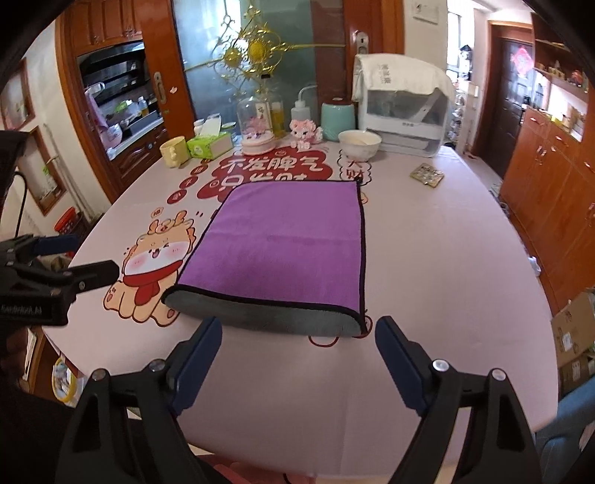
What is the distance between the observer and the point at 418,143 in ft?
1.790

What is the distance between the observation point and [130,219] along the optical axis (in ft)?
1.613

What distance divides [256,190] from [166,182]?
34.6cm

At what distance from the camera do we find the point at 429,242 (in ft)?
1.180

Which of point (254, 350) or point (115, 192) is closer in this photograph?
point (254, 350)

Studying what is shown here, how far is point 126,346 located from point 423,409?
0.396 meters

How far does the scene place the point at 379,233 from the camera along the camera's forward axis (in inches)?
14.99

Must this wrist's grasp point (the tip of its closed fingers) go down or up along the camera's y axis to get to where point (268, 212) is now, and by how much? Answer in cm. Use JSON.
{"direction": "up", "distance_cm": 12.2}

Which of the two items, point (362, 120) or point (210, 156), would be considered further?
point (210, 156)

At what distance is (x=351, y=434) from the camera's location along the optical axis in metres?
0.191

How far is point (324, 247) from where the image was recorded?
14.41 inches

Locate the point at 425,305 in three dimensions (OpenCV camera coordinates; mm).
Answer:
(184, 71, 286)

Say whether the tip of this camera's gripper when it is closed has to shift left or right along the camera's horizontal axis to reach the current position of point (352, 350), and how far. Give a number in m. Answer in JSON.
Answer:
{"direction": "right", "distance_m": 0.067}

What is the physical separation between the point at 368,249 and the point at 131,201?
683 millimetres

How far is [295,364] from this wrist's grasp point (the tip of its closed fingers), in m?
0.157

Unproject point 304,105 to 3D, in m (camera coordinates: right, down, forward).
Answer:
(0.020, -0.481, 0.612)

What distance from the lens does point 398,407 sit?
8.04 inches

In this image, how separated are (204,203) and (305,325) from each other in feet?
1.218

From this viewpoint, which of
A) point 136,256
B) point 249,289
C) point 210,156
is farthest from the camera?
point 210,156

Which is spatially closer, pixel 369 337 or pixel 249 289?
pixel 369 337

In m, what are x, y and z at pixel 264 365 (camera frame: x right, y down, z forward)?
(-0.042, 0.135, 0.255)

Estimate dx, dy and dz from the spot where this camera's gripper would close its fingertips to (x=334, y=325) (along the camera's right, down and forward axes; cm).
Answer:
(4.3, 4.9, 13.8)

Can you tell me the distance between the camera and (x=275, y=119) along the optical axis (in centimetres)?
66.7

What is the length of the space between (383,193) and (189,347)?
47.7 centimetres

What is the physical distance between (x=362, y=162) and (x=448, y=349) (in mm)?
490

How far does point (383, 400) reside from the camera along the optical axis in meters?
0.214

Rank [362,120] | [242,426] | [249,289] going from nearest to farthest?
[242,426], [249,289], [362,120]
